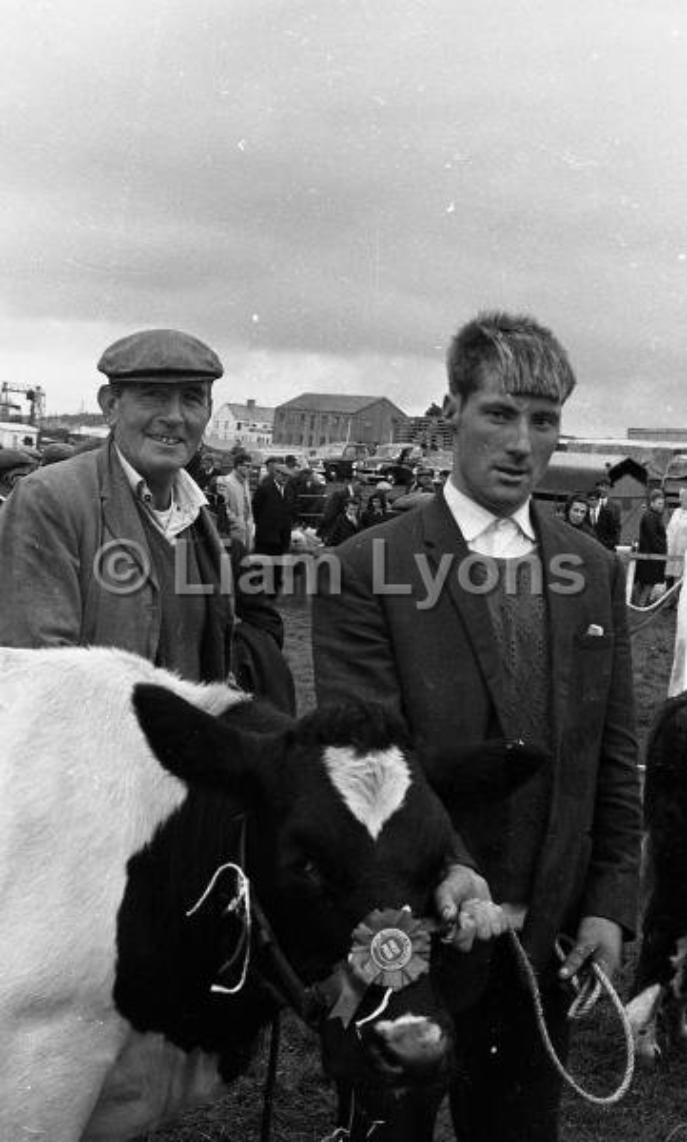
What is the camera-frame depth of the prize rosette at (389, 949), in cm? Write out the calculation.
Edges: (392, 909), (392, 991)
Real size across the line of sight ≈ 15.7 cm
Size in pixels = 991 - 909 = 82 px
Focal length ≈ 1170 px
Distance = focal length * real size / size in pixels = 1170 * 15.7 / 82 = 224.0 cm
